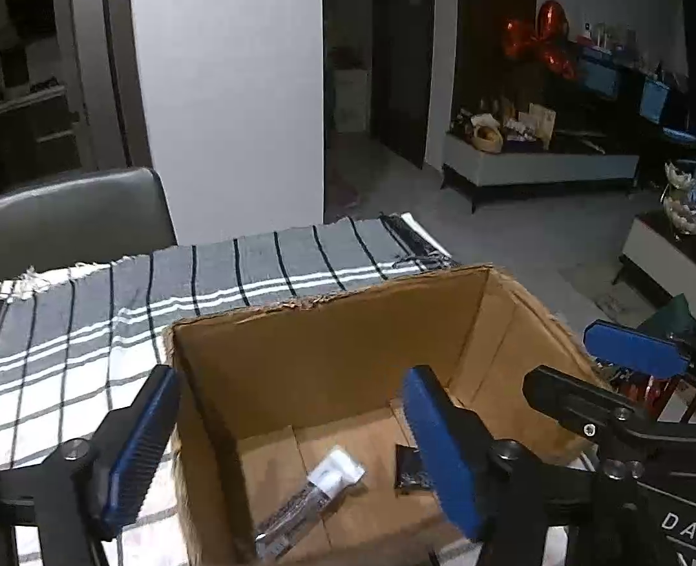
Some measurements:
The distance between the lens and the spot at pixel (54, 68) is 90.8 in.
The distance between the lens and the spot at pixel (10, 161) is 89.2 in.
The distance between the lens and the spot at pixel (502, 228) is 86.9 in.
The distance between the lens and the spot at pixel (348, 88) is 126.1 in.
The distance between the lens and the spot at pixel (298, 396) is 11.6 in.
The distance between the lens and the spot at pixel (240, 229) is 56.7 in.
